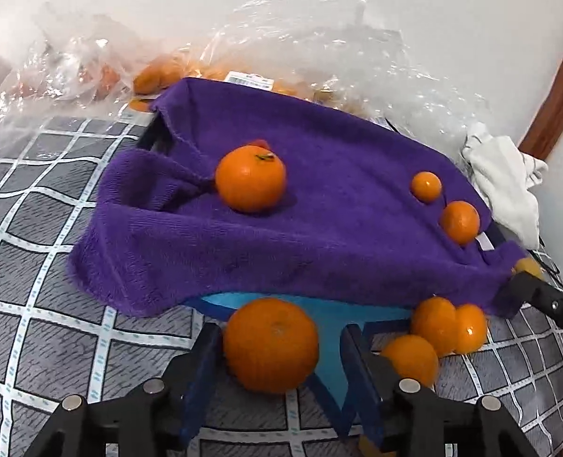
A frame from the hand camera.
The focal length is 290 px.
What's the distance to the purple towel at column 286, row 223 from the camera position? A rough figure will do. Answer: About 18 centimetres.
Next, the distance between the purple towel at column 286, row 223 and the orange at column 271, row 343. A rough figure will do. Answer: About 10 centimetres.
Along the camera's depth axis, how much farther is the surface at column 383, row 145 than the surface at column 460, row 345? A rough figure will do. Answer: About 17 centimetres.
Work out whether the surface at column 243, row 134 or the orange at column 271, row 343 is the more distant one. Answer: The surface at column 243, row 134.
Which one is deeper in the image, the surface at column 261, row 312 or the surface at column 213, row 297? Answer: The surface at column 213, row 297.
